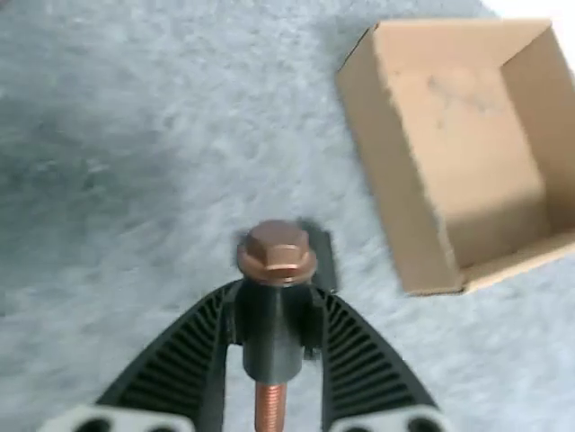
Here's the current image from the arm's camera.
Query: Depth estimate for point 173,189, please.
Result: 21cm
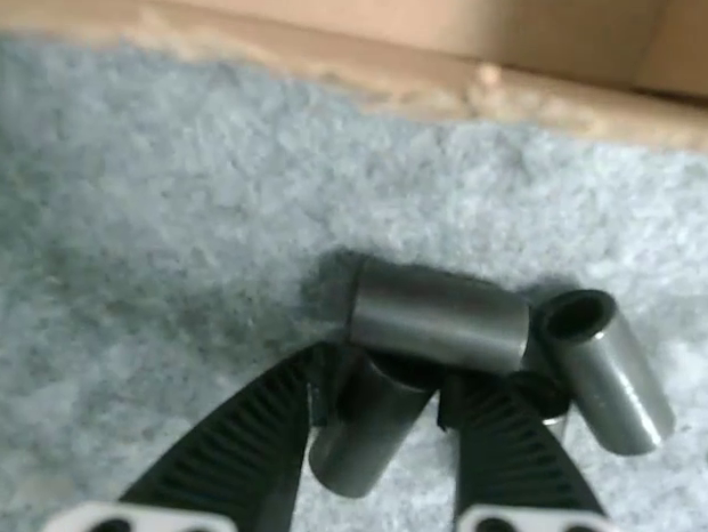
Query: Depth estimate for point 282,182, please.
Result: 9cm
